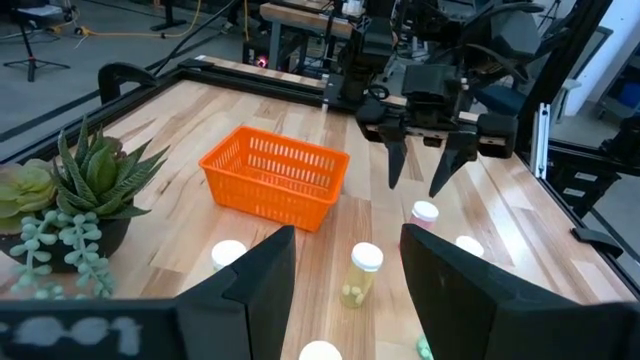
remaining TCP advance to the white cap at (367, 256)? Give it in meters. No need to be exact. 0.14 m
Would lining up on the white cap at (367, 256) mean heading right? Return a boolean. true
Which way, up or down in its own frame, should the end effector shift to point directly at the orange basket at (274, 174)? down
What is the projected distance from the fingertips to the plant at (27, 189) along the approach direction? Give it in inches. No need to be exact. 5 in
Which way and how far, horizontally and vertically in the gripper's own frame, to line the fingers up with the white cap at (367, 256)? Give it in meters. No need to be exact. right: 0.03 m and down: 0.09 m
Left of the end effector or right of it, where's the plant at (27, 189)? left
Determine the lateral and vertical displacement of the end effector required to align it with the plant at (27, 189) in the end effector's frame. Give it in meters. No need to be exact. left: 0.23 m and down: 0.03 m
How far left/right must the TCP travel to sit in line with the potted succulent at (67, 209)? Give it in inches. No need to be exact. left: 8 in
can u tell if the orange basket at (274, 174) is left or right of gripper left
